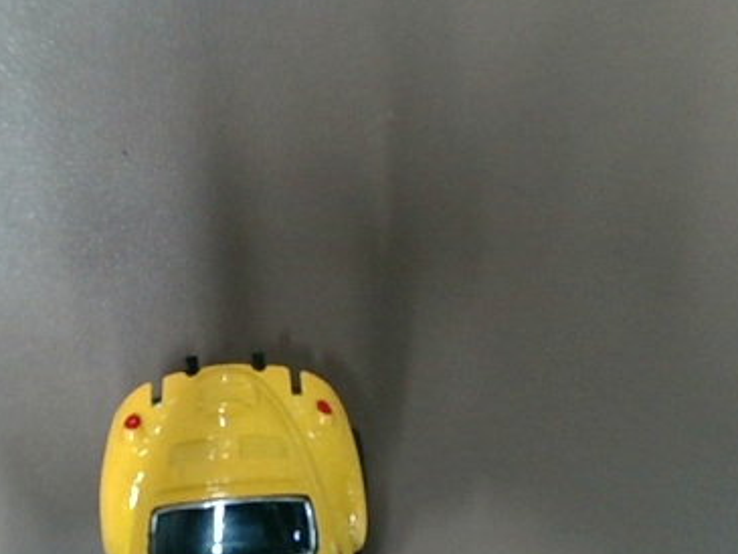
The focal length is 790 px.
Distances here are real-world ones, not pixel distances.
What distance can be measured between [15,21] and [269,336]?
81mm

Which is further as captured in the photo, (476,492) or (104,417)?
(476,492)

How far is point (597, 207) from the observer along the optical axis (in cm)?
17.8

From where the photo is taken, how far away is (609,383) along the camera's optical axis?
0.187 meters

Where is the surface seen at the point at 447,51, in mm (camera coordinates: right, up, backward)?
(15, 46, -164)

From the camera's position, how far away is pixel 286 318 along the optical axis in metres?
0.169

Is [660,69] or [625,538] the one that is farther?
[625,538]

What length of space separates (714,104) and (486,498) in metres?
0.101

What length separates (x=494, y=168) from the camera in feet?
0.561

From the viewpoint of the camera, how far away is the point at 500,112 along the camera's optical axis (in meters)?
0.169

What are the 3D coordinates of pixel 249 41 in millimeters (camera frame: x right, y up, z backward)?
(-24, 46, -156)

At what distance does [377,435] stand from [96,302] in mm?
69

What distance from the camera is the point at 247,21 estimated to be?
0.509 ft

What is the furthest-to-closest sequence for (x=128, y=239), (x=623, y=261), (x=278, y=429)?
(x=623, y=261) → (x=128, y=239) → (x=278, y=429)

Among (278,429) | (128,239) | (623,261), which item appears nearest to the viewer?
(278,429)

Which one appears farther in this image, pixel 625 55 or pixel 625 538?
pixel 625 538

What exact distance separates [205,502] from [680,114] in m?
0.128

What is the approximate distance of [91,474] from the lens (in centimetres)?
16.8

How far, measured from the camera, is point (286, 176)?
0.163m

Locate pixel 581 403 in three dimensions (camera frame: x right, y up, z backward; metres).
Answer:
(0.049, -0.030, -0.187)

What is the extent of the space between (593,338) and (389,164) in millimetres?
63

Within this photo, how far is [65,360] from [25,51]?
0.207ft

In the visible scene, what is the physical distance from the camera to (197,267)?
163 millimetres
